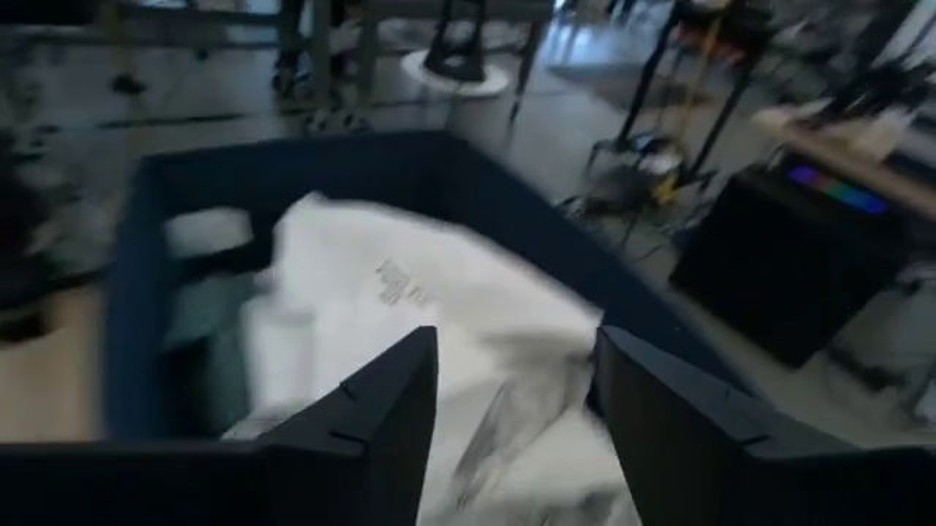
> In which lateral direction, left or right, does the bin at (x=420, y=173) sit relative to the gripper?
Left
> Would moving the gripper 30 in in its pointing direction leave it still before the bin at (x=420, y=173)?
No
